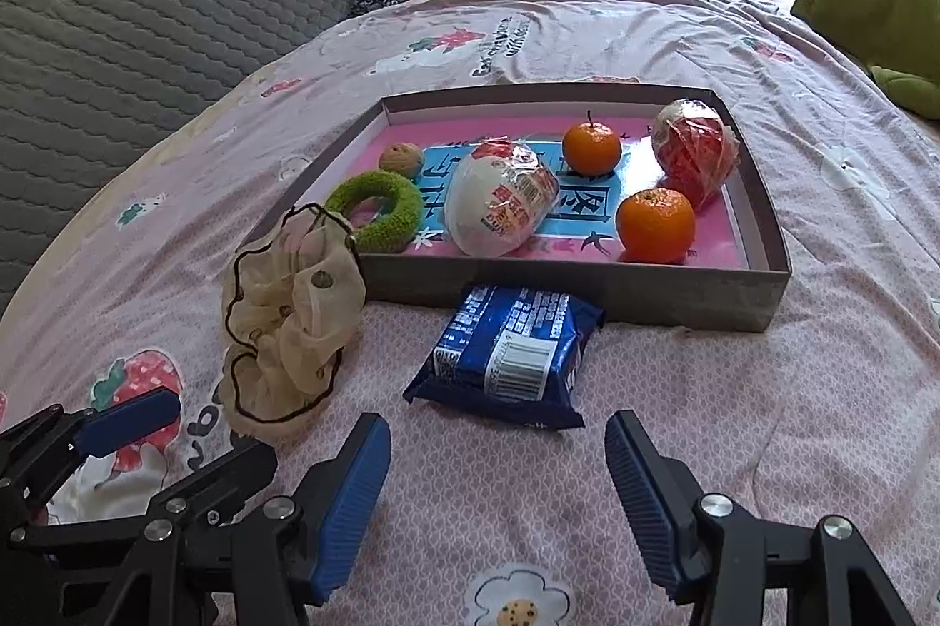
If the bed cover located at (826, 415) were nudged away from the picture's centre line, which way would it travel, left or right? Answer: right
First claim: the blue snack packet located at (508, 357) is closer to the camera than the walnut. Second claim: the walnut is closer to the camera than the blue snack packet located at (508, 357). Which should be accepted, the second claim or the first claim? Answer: the first claim
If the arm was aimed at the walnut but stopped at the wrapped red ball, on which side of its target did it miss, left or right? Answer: right
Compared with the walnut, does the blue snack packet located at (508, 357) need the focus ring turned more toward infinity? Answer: no
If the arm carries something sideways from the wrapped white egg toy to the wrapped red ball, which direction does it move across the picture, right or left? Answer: right
